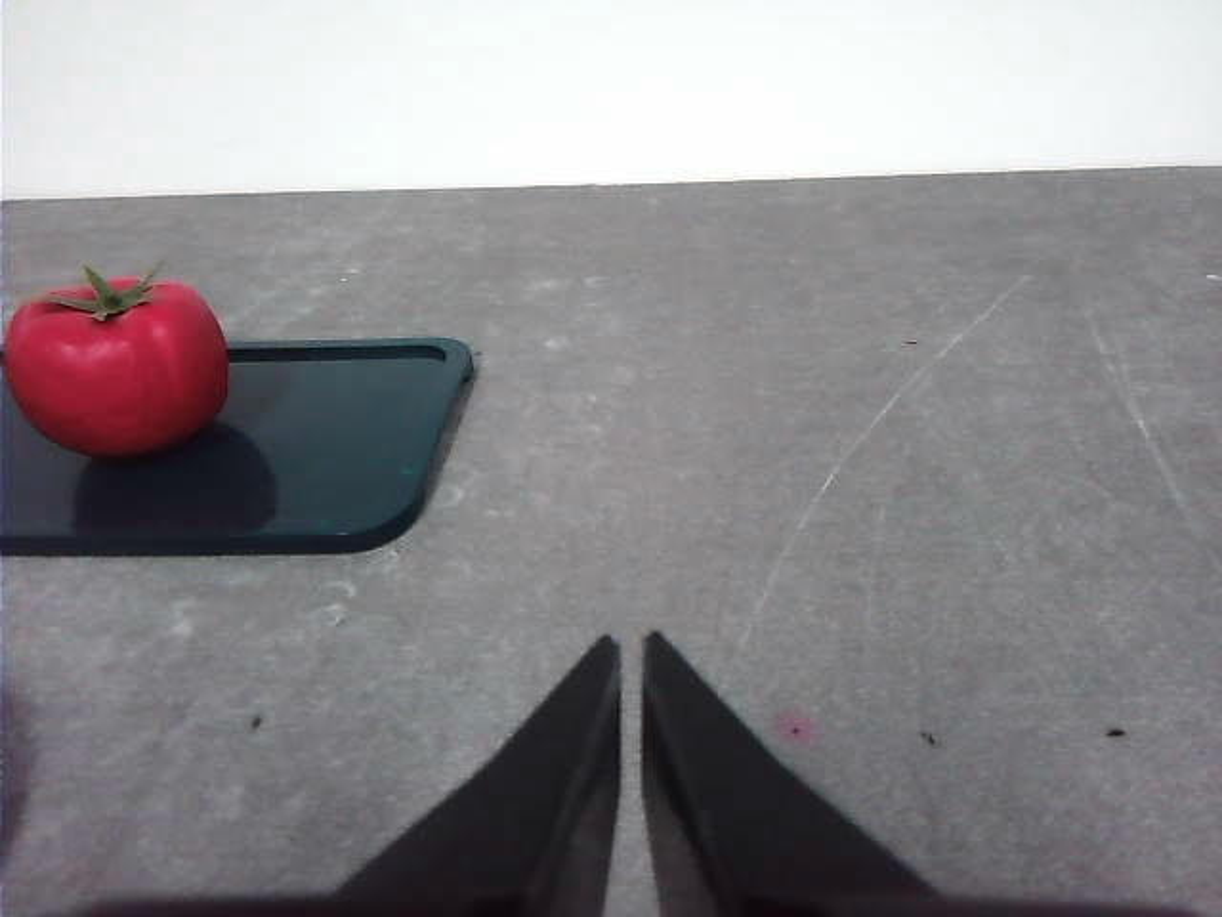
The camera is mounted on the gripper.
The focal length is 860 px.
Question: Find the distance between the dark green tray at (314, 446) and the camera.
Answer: 37.3cm

